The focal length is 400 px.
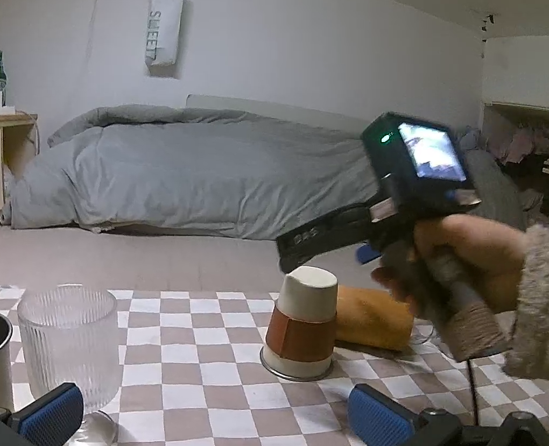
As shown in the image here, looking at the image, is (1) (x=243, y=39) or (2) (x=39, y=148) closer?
(2) (x=39, y=148)

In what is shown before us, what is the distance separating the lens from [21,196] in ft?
2.989

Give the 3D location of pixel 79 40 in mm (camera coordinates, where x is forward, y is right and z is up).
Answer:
(1232, -663, 698)

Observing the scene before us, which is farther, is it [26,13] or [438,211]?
[26,13]

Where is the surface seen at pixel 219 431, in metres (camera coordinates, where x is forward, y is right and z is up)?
(0.301, -0.043, -0.173)

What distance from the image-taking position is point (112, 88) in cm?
131.4

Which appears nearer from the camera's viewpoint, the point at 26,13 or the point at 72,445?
the point at 72,445

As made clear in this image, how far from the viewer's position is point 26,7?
1.135 meters

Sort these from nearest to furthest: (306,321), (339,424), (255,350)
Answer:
(339,424), (306,321), (255,350)

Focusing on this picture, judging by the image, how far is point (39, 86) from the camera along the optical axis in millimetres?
1226

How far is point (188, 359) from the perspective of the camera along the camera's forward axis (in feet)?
1.306

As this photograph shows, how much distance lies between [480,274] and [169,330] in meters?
0.343

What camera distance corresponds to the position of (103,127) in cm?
119.5

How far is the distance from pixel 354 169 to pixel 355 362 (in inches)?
39.55

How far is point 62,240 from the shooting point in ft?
2.929

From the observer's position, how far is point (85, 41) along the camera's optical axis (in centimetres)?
123.9

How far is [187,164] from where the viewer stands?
1.125m

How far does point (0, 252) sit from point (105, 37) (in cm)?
90.4

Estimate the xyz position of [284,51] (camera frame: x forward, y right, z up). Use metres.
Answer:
(1.448, 0.056, 0.662)

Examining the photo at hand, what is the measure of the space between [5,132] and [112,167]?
0.570 metres

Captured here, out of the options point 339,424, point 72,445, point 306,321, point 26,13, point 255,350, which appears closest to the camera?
point 72,445

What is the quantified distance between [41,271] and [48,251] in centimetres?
11.9

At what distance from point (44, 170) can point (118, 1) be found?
732 mm
